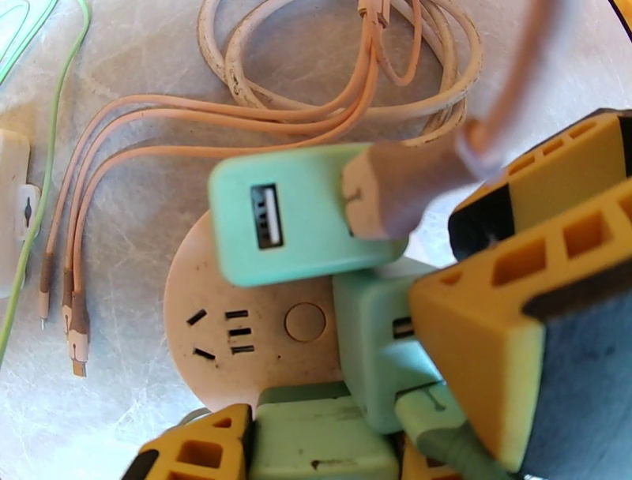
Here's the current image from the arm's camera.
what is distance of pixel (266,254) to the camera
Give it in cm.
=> 6.3 cm
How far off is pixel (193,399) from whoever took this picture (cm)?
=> 13.7 cm
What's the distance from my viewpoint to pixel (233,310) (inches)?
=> 4.2 in
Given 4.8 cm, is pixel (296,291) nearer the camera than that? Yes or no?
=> no
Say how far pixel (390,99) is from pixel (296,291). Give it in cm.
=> 9.8 cm
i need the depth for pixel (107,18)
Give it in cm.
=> 11.0 cm
